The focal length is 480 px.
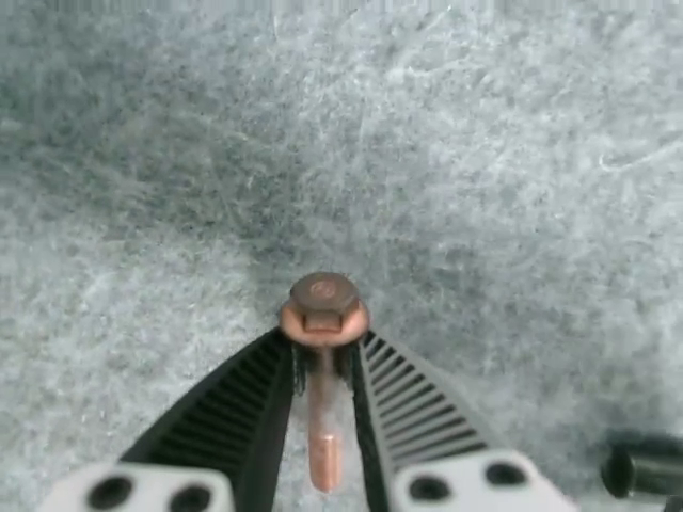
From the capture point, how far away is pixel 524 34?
150mm

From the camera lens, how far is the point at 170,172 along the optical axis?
0.150 metres

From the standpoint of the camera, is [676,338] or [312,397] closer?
[312,397]

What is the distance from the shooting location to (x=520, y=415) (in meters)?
0.166

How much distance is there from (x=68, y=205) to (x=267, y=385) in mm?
93

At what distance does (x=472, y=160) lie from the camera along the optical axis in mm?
155

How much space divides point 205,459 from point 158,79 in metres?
0.116

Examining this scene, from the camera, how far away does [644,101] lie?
0.506 feet

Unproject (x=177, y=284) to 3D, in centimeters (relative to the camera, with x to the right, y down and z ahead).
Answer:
(-5.2, 0.9, 15.3)

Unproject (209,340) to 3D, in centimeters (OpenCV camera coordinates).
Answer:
(-4.3, 2.8, 15.7)

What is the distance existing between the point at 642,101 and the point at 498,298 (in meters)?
0.077

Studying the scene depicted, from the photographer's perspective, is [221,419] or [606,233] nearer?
[221,419]

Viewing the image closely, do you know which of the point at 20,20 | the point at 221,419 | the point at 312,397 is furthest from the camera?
the point at 20,20

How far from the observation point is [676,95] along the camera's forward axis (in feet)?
0.505

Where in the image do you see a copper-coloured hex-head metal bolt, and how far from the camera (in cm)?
(323, 312), 10.7 cm

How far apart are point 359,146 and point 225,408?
0.303 feet

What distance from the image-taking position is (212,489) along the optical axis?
6.9 centimetres

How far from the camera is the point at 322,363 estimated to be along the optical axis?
114mm
